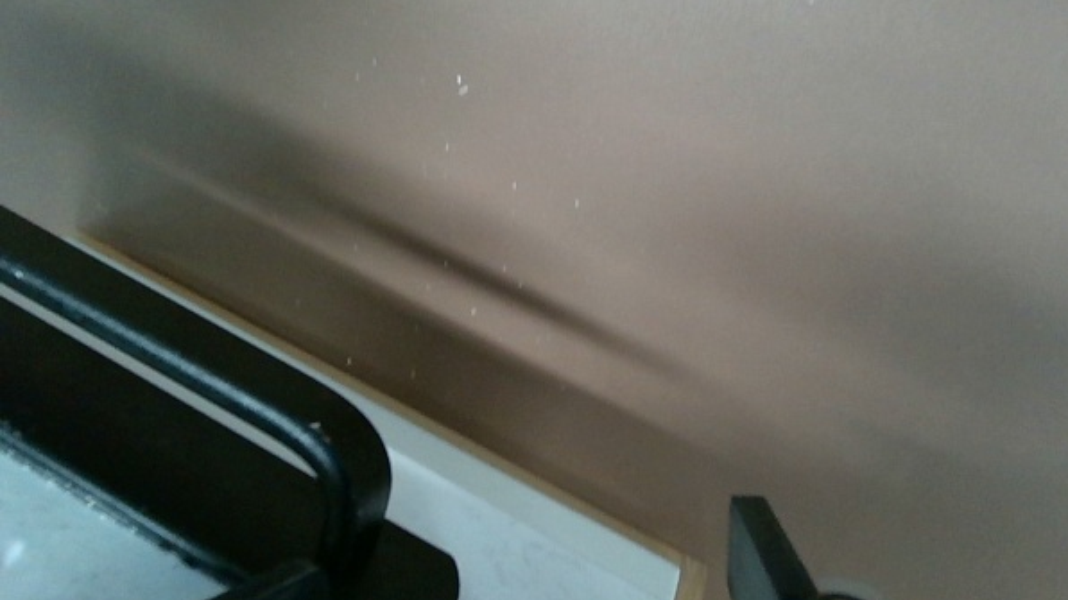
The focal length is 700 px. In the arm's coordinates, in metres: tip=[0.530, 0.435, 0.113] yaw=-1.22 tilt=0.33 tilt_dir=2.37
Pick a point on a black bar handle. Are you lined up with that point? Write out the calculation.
Black bar handle: pixel (162, 334)
Going straight down, the gripper lands at: (632, 340)
Gap right in the image ≈ -0.066 m
Gap up in the image ≈ 0.051 m
Image right, in the arm's axes = (cos(yaw), sin(yaw)) = (cos(-1.22), sin(-1.22)) = (0.344, -0.939)
Image up, in the arm's axes = (-sin(yaw), cos(yaw)) = (0.939, 0.344)
Move = gap right · image right + gap up · image up = -0.066 · (0.344, -0.939) + 0.051 · (0.939, 0.344) = (0.025, 0.080) m
Goal = tip + move = (0.530, 0.435) + (0.025, 0.080) = (0.555, 0.515) m
Length of the move = √(0.025² + 0.080²) = 0.084 m
Lined up (within 0.02 m)? 0.084 ≥ 0.02, so no
